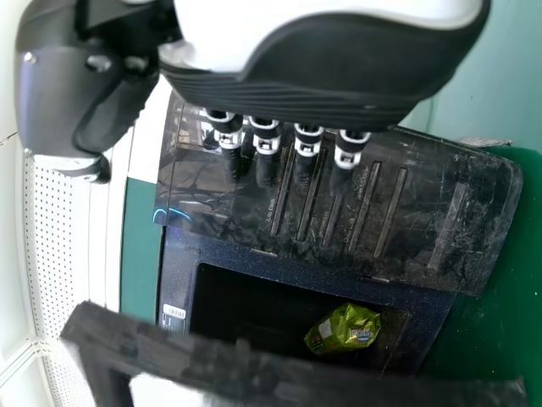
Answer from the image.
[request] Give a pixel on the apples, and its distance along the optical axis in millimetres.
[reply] I can't see the apples here.
[request] what is distance of the green biscuit packet to the camera
No need to be exact. Tell me briefly.
[reply] Approximately 282 millimeters.
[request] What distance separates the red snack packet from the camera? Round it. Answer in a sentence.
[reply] I don't see a red snack packet.
